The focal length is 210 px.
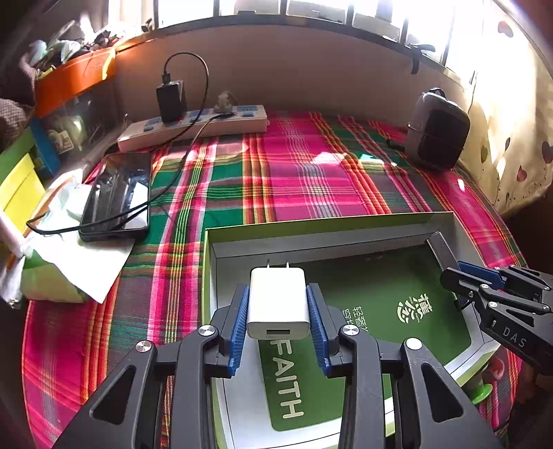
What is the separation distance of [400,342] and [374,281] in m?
0.06

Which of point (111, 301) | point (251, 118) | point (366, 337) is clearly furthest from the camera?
point (251, 118)

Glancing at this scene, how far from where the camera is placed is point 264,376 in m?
0.11

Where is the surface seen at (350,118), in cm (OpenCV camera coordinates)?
(16.2, -25.4, 39.4)

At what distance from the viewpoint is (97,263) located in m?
0.13

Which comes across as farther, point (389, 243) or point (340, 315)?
point (389, 243)

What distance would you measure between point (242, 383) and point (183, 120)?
0.35 metres

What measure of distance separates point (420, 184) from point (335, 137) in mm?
158

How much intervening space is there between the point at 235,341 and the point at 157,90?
0.35 meters

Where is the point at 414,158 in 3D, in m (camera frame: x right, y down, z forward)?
(0.236, -0.131, 0.291)

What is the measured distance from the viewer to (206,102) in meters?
0.39

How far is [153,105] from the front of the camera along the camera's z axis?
37.1cm

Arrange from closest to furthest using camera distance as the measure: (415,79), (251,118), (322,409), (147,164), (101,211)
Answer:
(322,409) → (101,211) → (147,164) → (251,118) → (415,79)

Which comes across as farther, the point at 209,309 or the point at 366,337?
the point at 209,309

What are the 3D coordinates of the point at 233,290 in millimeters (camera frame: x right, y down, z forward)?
(-30, 40, 146)

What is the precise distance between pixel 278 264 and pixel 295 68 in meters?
0.41

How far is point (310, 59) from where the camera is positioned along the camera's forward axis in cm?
32.7

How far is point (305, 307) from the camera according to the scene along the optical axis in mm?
102

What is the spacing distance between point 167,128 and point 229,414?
355 millimetres

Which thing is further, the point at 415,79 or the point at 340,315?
the point at 415,79

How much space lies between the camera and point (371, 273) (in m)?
0.16

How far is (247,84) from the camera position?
367 millimetres

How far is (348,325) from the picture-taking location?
0.08m
